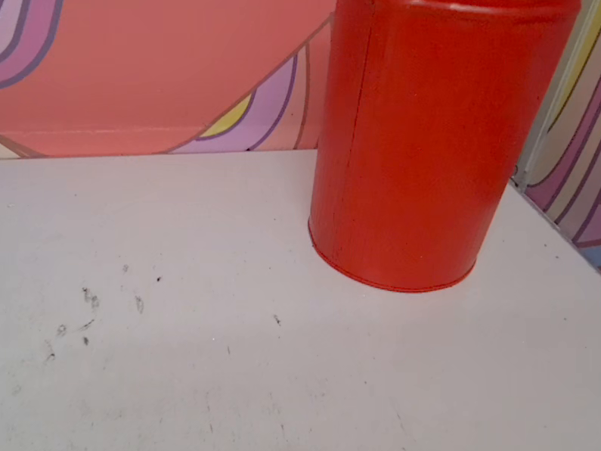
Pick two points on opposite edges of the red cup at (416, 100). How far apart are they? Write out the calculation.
True size ≈ 10.6 cm
Edge pixels: (328, 78), (528, 128)
Apparent size = √((528 - 328)² + (128 - 78)²) = 206 px
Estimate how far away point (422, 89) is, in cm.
23.9
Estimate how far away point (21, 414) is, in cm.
22.1
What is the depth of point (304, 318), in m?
0.276
